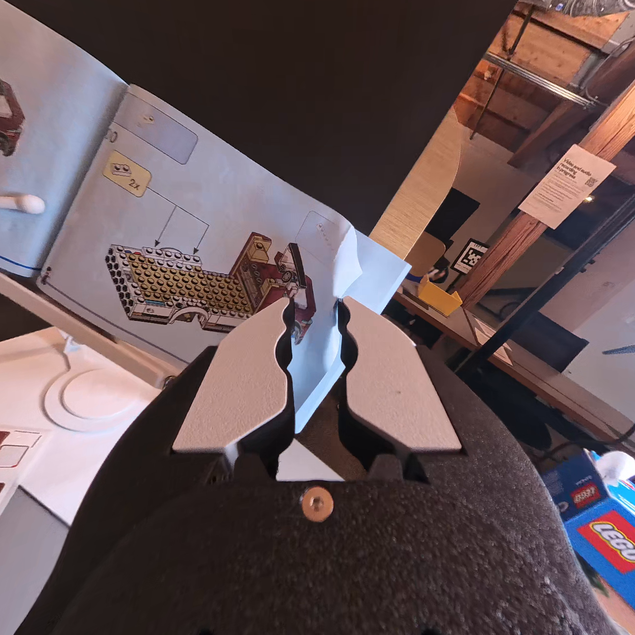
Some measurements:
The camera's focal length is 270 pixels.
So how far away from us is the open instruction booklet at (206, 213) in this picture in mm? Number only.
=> 149
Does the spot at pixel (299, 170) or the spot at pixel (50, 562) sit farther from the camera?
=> spot at pixel (50, 562)
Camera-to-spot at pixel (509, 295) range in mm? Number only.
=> 4225
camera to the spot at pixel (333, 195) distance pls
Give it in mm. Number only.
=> 149
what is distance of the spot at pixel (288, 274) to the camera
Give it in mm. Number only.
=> 153
